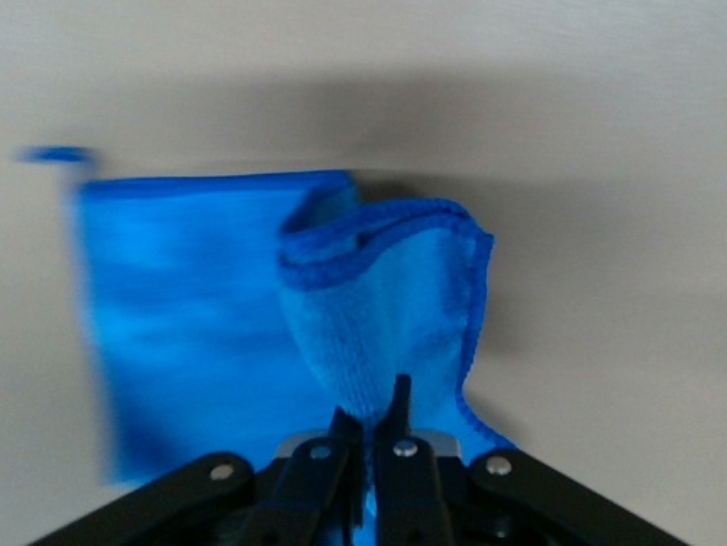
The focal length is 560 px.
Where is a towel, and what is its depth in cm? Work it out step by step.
Pixel: (254, 303)
Opposite edges: (82, 315), (485, 289)
Apparent size = √((485 - 82)² + (315 - 289)²) = 404 px
Real size ≈ 14.7 cm
Distance from the camera = focal length · real size / apparent size = 560 · 14.7 / 404 = 20.4 cm
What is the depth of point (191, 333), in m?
0.202
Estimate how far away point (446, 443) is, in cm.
13.3
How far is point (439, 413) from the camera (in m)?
0.186
